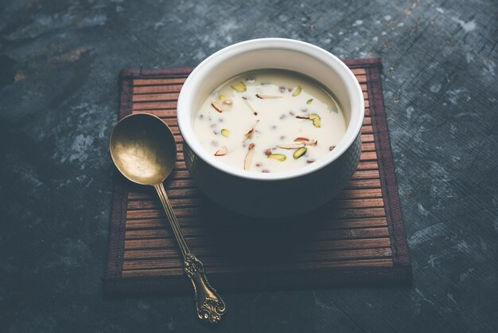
<question>At what distance from the camera does the bowl rim at column 270, row 45 appear? Answer in m.</question>
<answer>Maybe 0.523 metres.</answer>
<question>Tell me the distance from the camera to the brown bamboo mat at column 257, row 245. Answer in m.</question>
<answer>The depth is 0.527 metres.</answer>
<question>Work out how far the white ceramic bowl at column 283, row 183 is from the camera's viewpoint. Answer in m.</question>
<answer>That's 0.478 metres.</answer>
<question>Work out how far the creamy dessert at column 270, row 122 is from the camera's viewpoint. Answer in m.</question>
<answer>Looks like 0.519 metres.</answer>
